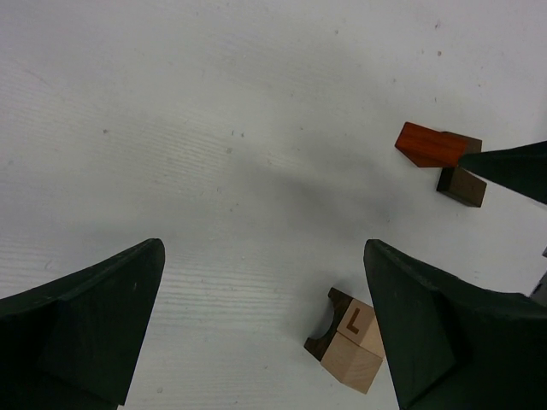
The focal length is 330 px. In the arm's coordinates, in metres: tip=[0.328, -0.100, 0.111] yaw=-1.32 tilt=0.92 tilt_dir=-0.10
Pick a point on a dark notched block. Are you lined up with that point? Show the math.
Dark notched block: at (460, 185)
Where the gripper would land if lowered straight down: (203, 239)
Gap right in the picture ≈ 0.268 m
Gap up in the picture ≈ 0.049 m
Picture right, in the arm's axes = (cos(yaw), sin(yaw)) = (cos(-1.32), sin(-1.32)) = (0.248, -0.969)
Picture up, in the arm's axes = (-sin(yaw), cos(yaw)) = (0.969, 0.248)
Move = gap right · picture right + gap up · picture up = 0.268 · (0.248, -0.969) + 0.049 · (0.969, 0.248) = (0.114, -0.248) m
New position = tip + move = (0.328, -0.100) + (0.114, -0.248) = (0.442, -0.348) m
Length of the move = √(0.114² + (-0.248)²) = 0.273 m
Lined up (within 0.02 m)? 0.273 ≥ 0.02, so no
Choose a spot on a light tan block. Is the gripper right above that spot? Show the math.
Light tan block: at (354, 366)
Where the gripper would land if lowered straight down: (203, 239)
Gap right in the picture ≈ 0.103 m
Gap up in the picture ≈ -0.095 m
Picture right, in the arm's axes = (cos(yaw), sin(yaw)) = (cos(-1.32), sin(-1.32)) = (0.248, -0.969)
Picture up, in the arm's axes = (-sin(yaw), cos(yaw)) = (0.969, 0.248)
Move = gap right · picture right + gap up · picture up = 0.103 · (0.248, -0.969) + (-0.095) · (0.969, 0.248) = (-0.067, -0.123) m
New position = tip + move = (0.328, -0.100) + (-0.067, -0.123) = (0.261, -0.223) m
Length of the move = √((-0.067)² + (-0.123)²) = 0.140 m
Lined up (within 0.02 m)? 0.140 ≥ 0.02, so no
